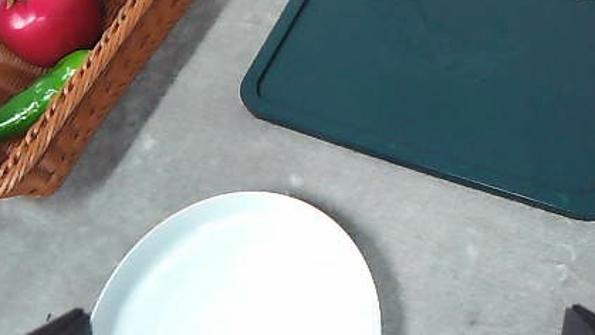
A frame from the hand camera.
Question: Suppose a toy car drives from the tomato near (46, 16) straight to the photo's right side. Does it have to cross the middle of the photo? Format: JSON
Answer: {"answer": "yes"}

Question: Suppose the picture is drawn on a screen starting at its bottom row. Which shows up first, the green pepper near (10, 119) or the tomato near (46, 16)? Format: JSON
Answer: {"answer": "the green pepper"}

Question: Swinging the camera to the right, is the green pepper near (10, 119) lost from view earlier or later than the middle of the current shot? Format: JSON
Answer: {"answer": "earlier"}

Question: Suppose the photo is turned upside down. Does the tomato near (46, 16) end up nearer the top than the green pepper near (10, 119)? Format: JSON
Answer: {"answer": "no"}

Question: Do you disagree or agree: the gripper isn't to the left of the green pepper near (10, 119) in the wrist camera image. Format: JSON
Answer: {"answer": "agree"}

